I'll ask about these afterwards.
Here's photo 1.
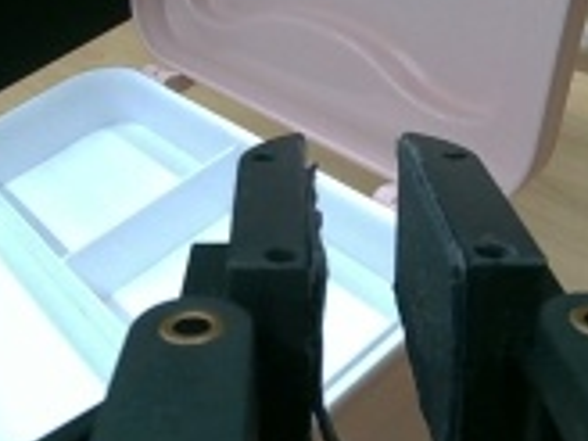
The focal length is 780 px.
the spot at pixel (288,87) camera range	32.0 centimetres
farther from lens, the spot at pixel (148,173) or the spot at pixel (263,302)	The spot at pixel (148,173)
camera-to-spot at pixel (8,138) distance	33.1 centimetres
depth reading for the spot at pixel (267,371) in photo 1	7.7 centimetres
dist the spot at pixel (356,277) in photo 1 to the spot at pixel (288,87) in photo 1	10.5 centimetres
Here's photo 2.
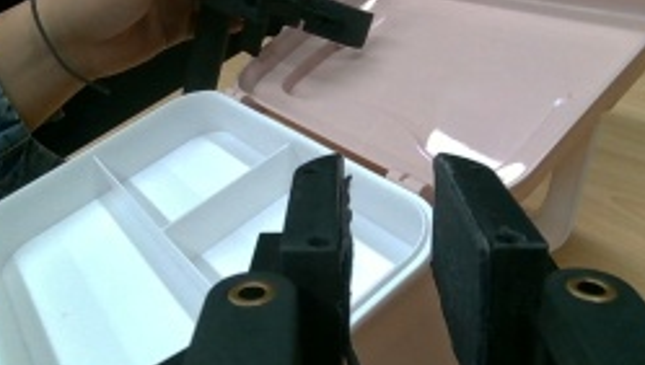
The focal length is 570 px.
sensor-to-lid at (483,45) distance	32.0 centimetres
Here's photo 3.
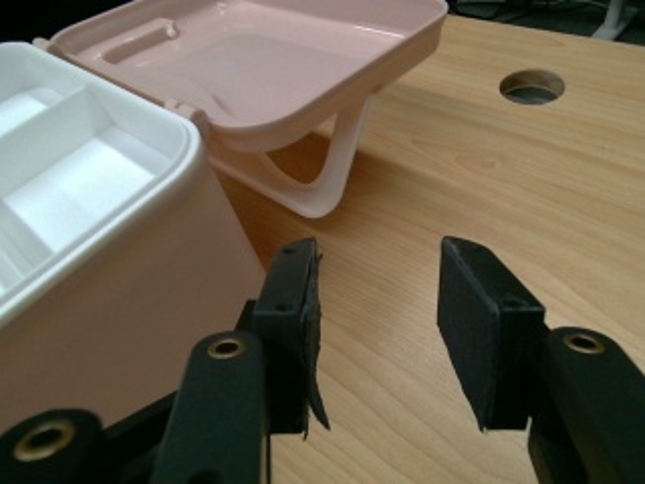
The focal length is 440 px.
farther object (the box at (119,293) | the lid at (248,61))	The lid
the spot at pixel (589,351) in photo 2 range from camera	5.7 centimetres
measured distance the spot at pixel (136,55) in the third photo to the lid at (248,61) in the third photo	8.9 centimetres
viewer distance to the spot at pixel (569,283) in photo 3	23.5 centimetres
